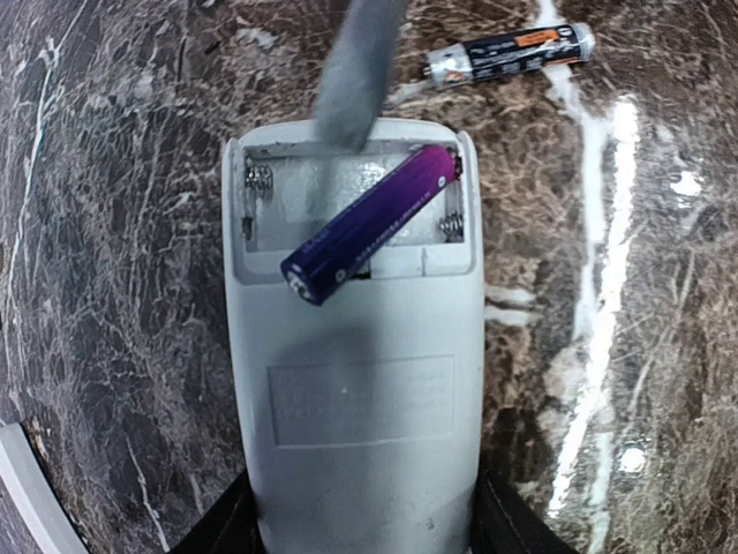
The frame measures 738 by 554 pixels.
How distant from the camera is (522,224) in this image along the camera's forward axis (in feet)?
0.29

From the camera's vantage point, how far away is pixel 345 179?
81mm

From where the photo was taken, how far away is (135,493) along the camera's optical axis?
0.14 meters

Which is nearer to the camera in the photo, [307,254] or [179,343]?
[307,254]

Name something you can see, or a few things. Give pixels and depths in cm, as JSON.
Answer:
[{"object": "grey-white remote control", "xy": [359, 391], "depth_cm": 7.7}, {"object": "battery", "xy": [509, 55], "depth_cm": 7.7}]

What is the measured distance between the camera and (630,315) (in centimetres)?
8.1

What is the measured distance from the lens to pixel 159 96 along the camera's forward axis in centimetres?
11.6

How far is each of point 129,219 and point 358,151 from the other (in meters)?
0.09

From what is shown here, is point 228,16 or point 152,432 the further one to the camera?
point 152,432

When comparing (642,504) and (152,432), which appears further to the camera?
(152,432)

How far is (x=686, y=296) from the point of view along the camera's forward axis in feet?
0.25

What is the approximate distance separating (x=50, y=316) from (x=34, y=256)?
32 mm

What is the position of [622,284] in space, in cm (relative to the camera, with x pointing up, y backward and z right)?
(-0.1, -8.1, 6.4)

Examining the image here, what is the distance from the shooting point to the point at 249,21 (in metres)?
0.10

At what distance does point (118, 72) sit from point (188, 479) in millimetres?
161

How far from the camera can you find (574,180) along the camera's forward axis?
3.27 inches

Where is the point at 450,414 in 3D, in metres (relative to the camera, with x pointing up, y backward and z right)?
(-0.029, -0.078, 0.019)

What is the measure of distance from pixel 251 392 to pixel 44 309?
146 millimetres
